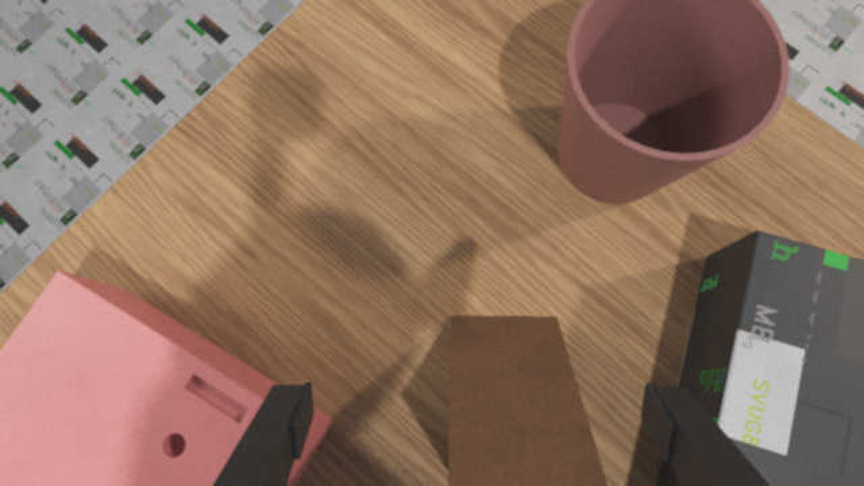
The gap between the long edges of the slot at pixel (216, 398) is 0.7cm.
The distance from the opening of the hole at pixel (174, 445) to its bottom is 1.0cm.
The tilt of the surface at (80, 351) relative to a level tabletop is 0 deg.
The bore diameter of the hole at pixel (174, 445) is 1.0cm.
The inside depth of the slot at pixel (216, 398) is 0.4cm.
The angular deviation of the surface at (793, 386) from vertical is 90 deg.
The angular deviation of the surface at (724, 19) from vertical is 8 deg.
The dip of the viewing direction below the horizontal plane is 76 deg.
